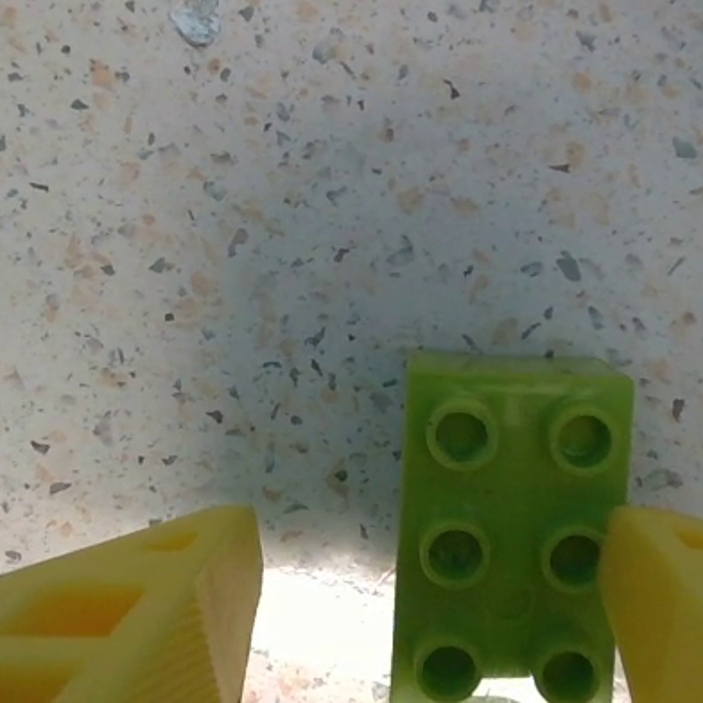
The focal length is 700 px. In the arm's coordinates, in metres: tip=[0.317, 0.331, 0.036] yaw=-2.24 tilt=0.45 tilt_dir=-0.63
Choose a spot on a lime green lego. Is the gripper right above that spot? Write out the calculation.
Lime green lego: at (515, 524)
Going straight down, the gripper lands at: (435, 529)
Offset right in the picture ≈ 0.011 m
Offset up in the picture ≈ 0.000 m
Picture right, in the arm's axes = (cos(yaw), sin(yaw)) = (cos(-2.24), sin(-2.24)) = (-0.620, -0.784)
Picture up, in the arm's axes = (-sin(yaw), cos(yaw)) = (0.784, -0.620)
Move = offset right × picture right + offset up × picture up = 0.011 × (-0.620, -0.784) + 0.000 × (0.784, -0.620) = (-0.007, -0.009) m
Goal = tip + move = (0.317, 0.331) + (-0.007, -0.009) = (0.310, 0.322) m
Length of the move = √((-0.007)² + (-0.009)²) = 0.011 m
Lined up (within 0.02 m)? 0.011 < 0.02, so yes
